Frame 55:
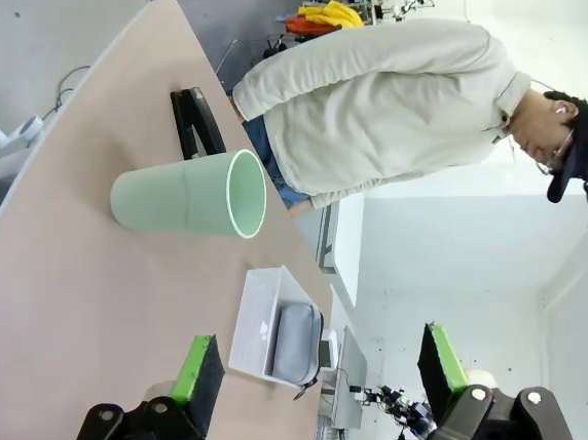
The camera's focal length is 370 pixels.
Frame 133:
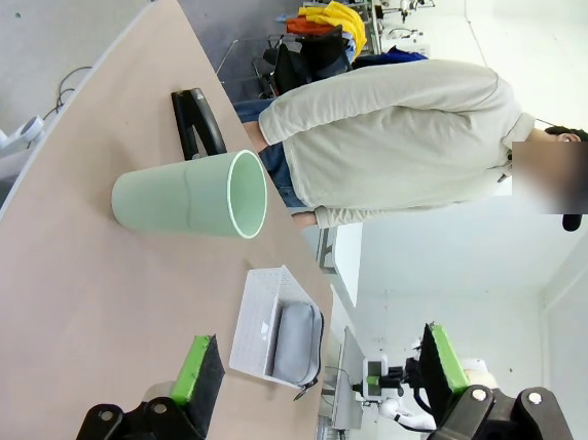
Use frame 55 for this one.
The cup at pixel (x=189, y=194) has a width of 7.3 cm.
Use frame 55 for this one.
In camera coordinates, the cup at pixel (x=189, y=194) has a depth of 33.3 cm.
